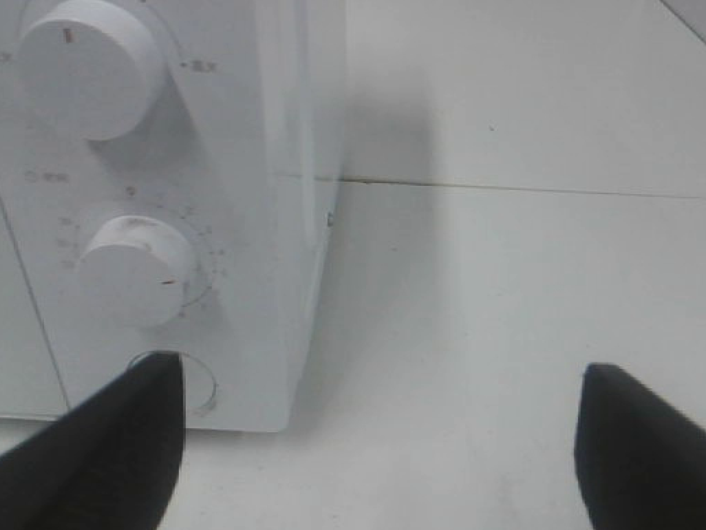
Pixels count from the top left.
For the round button near (92, 72), what's the left/right correction for the gripper?
a. left 3.2 in
b. right 3.2 in
Answer:
a
fingertips to the round button near (92, 72), forward component along the gripper's pointing direction only?
a. 2.5 in
b. 3.8 in
Answer:
b
How much higher or lower than the tool line is the round button near (92, 72), as seen by the wrist camera?
a. up 1.7 in
b. down 1.7 in
Answer:
a
